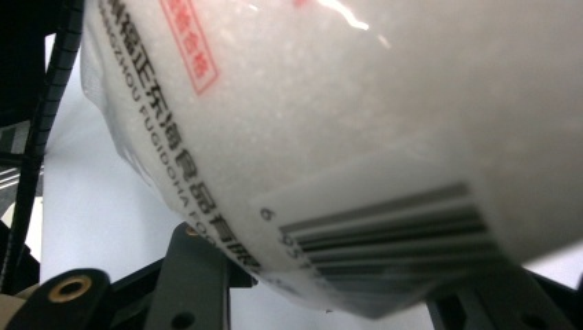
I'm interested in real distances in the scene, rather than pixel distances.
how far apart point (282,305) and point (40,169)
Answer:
18.0 centimeters
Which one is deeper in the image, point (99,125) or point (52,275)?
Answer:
point (99,125)
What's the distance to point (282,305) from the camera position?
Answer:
12.8 centimeters
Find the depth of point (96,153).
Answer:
19.3 centimeters
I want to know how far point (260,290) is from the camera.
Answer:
13.3 centimeters
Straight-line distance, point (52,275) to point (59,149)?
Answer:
9.2 centimeters
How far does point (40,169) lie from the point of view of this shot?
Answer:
19.2 centimeters
